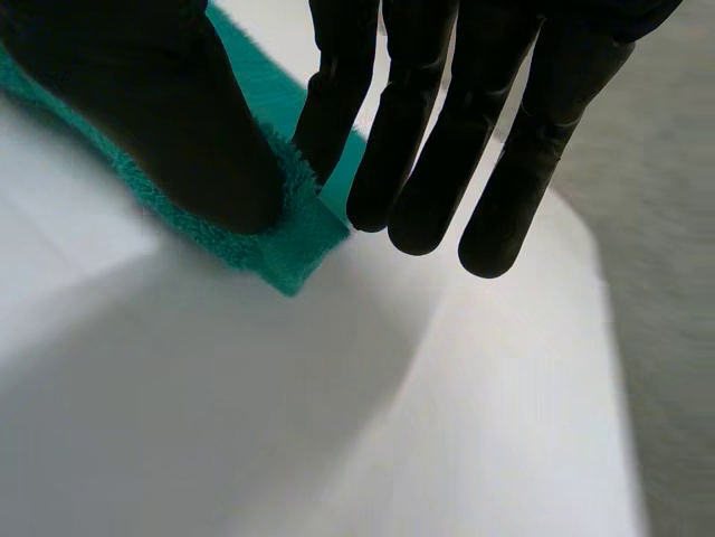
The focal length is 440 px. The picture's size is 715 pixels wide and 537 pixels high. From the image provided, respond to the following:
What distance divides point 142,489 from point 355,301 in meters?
0.106

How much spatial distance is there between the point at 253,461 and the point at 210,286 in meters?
0.058

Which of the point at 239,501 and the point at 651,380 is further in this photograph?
the point at 651,380

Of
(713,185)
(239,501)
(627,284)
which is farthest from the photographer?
(627,284)

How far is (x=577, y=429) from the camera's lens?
225 mm

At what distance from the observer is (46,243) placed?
0.408 feet

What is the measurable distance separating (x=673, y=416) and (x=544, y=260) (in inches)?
18.47

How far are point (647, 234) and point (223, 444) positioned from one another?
1.966ft

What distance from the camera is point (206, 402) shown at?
123 millimetres

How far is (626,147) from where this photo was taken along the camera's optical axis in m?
0.521

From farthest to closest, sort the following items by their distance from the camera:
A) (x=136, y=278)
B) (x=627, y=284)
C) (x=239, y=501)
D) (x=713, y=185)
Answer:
(x=627, y=284) > (x=713, y=185) > (x=136, y=278) > (x=239, y=501)

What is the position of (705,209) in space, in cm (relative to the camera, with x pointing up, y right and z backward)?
(6.5, 41.6, -51.5)

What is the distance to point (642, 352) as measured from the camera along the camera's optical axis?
2.020 ft

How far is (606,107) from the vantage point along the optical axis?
514 millimetres

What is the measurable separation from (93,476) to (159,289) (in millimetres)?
56

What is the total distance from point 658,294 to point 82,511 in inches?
26.21

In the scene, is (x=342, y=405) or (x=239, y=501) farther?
(x=342, y=405)

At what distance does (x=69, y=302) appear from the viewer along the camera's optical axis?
0.386 feet

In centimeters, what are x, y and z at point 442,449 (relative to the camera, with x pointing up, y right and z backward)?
(-6.8, 3.3, -16.3)

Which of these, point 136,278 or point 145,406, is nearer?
point 145,406

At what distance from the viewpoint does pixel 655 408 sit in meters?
0.642

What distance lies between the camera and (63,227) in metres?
0.130

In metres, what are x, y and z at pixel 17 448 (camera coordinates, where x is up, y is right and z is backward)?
(-0.039, -0.071, -0.093)
